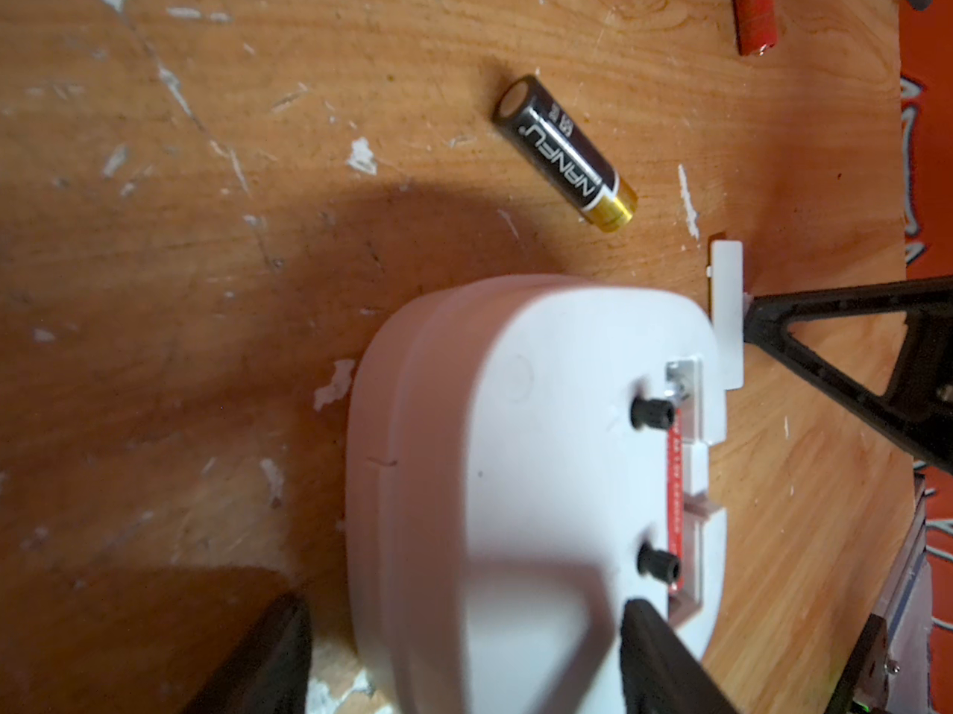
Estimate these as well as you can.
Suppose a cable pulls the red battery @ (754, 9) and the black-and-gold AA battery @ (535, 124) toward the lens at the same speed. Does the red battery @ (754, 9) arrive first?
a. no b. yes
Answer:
a
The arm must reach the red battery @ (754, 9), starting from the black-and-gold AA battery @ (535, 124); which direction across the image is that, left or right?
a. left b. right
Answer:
b
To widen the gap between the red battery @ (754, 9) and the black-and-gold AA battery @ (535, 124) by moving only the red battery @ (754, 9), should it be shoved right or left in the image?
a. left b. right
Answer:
b
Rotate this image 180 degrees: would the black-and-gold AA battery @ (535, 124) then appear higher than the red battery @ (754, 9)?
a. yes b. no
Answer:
a
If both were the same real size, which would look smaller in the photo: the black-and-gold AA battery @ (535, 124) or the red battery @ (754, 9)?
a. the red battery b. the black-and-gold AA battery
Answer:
a
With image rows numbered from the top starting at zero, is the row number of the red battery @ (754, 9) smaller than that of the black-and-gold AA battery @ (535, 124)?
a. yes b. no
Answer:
a
